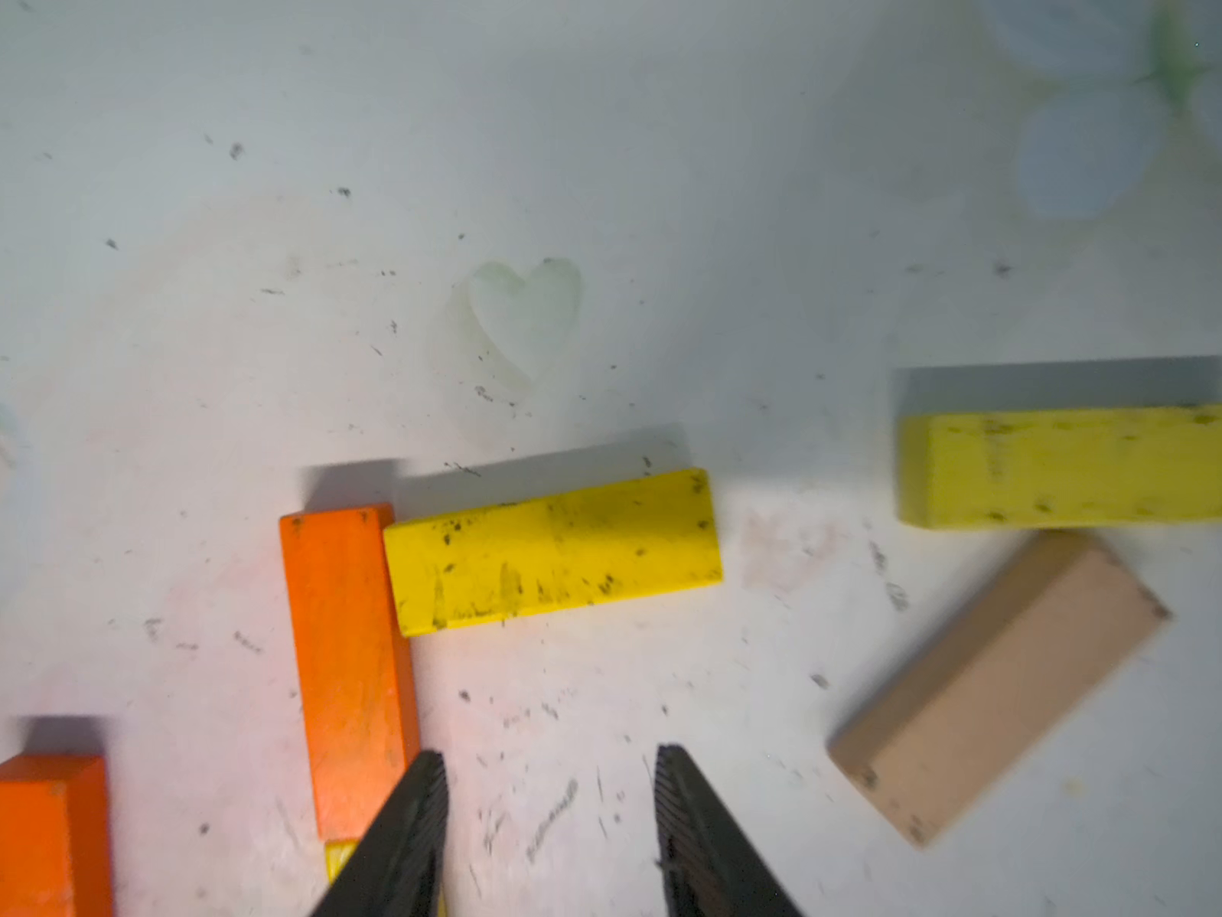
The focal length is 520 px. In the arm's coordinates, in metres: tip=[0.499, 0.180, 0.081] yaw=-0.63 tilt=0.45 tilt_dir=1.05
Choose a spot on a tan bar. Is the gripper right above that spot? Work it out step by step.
Tan bar: at (995, 684)
Going straight down, the gripper lands at: (551, 654)
Gap right in the picture ≈ 0.121 m
Gap up in the picture ≈ -0.002 m
Picture right, in the arm's axes = (cos(yaw), sin(yaw)) = (cos(-0.63), sin(-0.63)) = (0.808, -0.589)
Picture up, in the arm's axes = (-sin(yaw), cos(yaw)) = (0.589, 0.808)
Move = gap right × picture right + gap up × picture up = 0.121 × (0.808, -0.589) + (-0.002) × (0.589, 0.808) = (0.097, -0.073) m
New position = tip + move = (0.499, 0.180) + (0.097, -0.073) = (0.596, 0.107) m
Distance to move = √(0.097² + (-0.073)²) = 0.121 m
Lined up (within 0.02 m)? 0.121 ≥ 0.02, so no
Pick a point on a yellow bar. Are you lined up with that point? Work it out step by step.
Yellow bar: at (552, 554)
Going straight down, the gripper lands at: (551, 654)
Gap right in the picture ≈ 0.000 m
Gap up in the picture ≈ 0.030 m
Picture right, in the arm's axes = (cos(yaw), sin(yaw)) = (cos(-0.63), sin(-0.63)) = (0.808, -0.589)
Picture up, in the arm's axes = (-sin(yaw), cos(yaw)) = (0.589, 0.808)
Move = gap right × picture right + gap up × picture up = 0.000 × (0.808, -0.589) + 0.030 × (0.589, 0.808) = (0.018, 0.024) m
New position = tip + move = (0.499, 0.180) + (0.018, 0.024) = (0.517, 0.204) m
Distance to move = √(0.018² + 0.024²) = 0.030 m
Lined up (within 0.02 m)? 0.030 ≥ 0.02, so no
